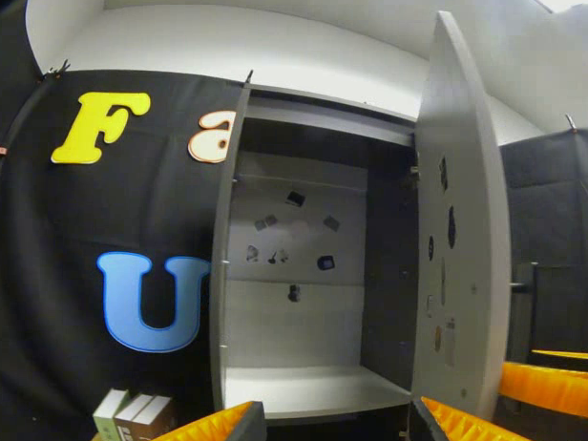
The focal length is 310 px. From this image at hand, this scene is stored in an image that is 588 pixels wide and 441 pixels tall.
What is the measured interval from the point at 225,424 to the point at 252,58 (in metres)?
1.541

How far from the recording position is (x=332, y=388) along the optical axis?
0.536 m

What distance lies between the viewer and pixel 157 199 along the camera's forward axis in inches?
34.29

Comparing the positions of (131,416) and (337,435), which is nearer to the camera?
(131,416)

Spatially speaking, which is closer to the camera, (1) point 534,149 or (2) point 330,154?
(2) point 330,154

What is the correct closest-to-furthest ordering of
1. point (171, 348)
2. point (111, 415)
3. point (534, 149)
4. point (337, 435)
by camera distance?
point (111, 415) < point (337, 435) < point (171, 348) < point (534, 149)

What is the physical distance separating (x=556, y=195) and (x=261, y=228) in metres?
1.088

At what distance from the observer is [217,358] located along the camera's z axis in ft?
1.305

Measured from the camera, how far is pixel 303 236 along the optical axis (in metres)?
0.787

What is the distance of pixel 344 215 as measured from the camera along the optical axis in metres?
0.822

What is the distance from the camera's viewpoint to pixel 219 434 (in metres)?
0.097

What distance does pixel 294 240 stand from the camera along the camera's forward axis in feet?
2.556

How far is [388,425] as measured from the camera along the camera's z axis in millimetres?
542

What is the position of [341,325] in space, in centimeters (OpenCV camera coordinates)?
(12.0, 30.8, 74.4)

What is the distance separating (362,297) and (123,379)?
764 mm

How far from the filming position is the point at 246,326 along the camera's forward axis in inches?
27.44

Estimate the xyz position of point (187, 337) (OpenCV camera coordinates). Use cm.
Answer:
(-32.3, 37.3, 79.7)

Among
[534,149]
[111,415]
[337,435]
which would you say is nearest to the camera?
[111,415]

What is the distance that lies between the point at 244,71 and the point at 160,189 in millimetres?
742

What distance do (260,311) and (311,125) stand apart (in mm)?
497

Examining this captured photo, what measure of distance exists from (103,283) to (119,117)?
608 mm

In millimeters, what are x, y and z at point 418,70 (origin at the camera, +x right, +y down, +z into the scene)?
(812, -1240, 1789)
